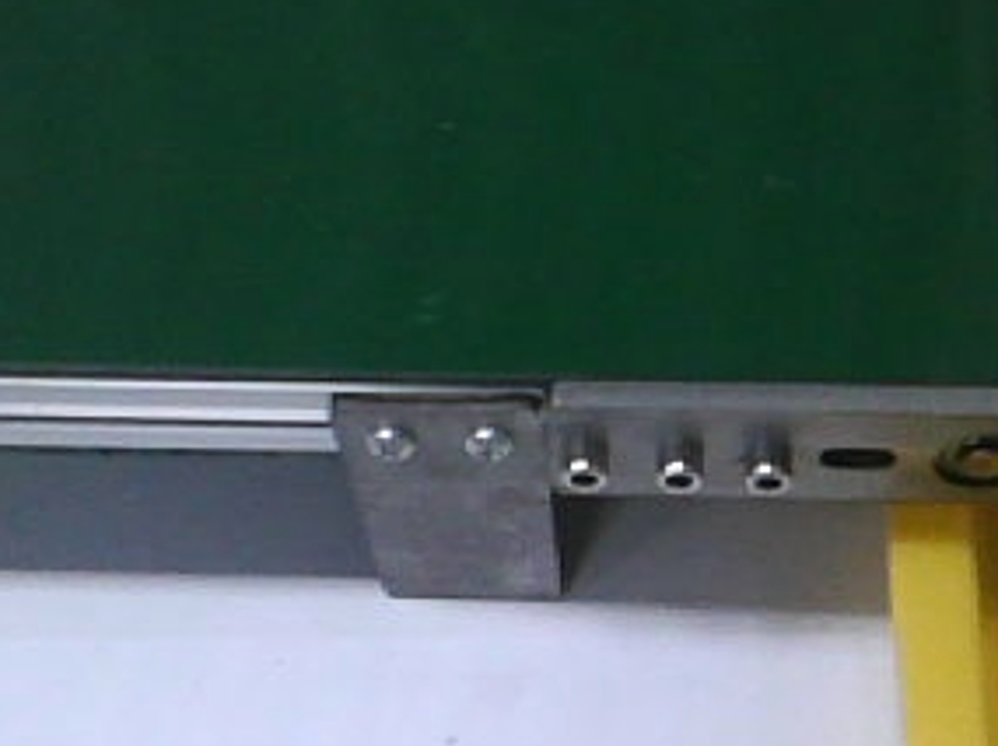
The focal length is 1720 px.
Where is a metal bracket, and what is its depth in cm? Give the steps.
Position in the image: (446, 471)
Endpoints: (358, 497), (551, 497)
Span in the image = 551 - 358 = 193 px
Real span ≈ 3.3 cm
Depth = focal length · real span / span in the image = 1720 · 3.3 / 193 = 29.4 cm
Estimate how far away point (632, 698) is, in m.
0.32
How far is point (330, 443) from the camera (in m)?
0.28
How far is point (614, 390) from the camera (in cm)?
26.4
